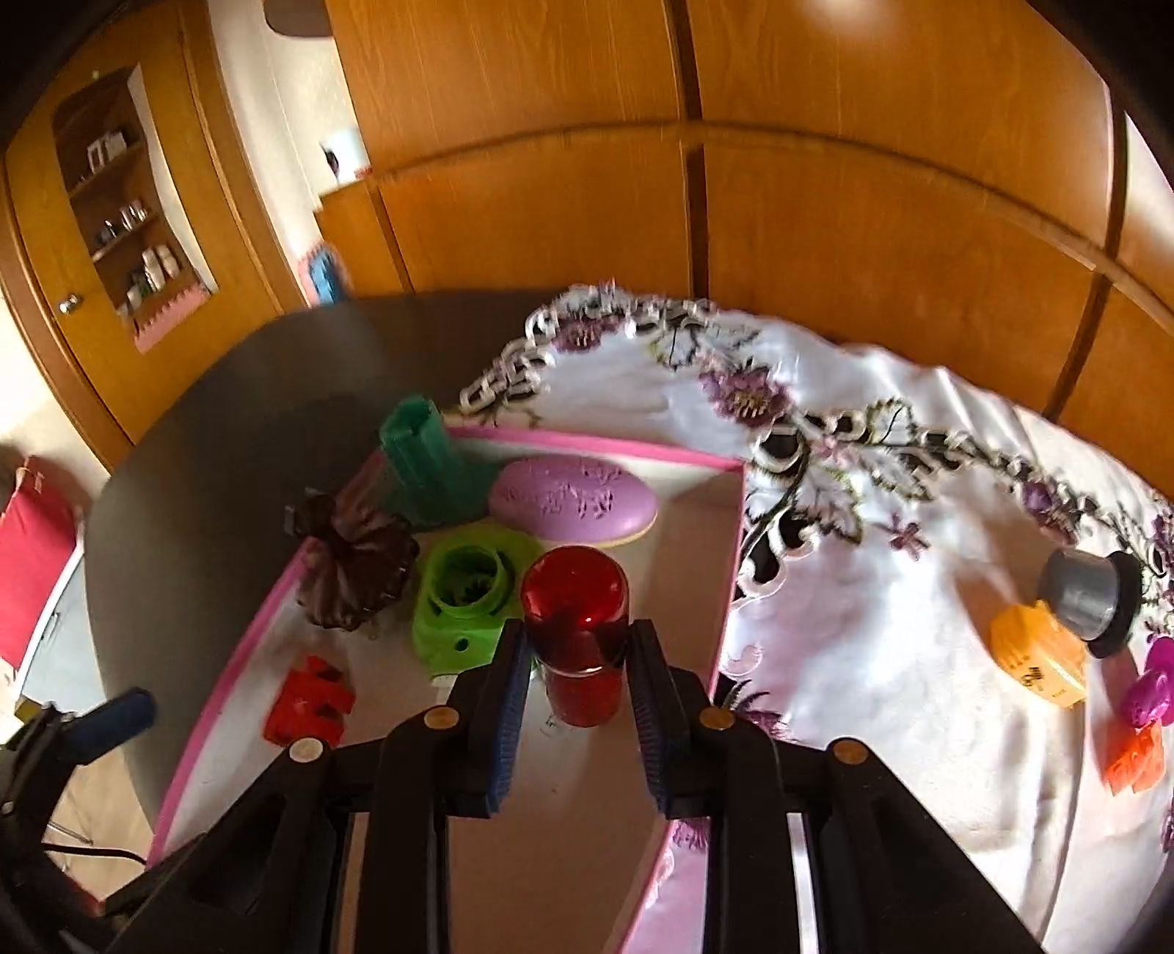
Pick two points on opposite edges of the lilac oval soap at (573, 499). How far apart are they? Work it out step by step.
Physical span ≈ 7.5 cm
Endpoints: (489, 495), (658, 505)
Span in the image = √((658 - 489)² + (505 - 495)²) = 169 px
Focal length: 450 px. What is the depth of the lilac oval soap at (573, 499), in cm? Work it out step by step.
Depth = focal length × physical span / span in the image = 450 × 7.5 / 169 = 20.0 cm
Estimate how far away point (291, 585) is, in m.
0.18
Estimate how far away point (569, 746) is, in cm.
14.6
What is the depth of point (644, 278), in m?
0.39
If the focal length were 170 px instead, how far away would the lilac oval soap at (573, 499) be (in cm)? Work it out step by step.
Depth = focal length × physical span / span in the image = 170 × 7.5 / 169 = 7.5 cm
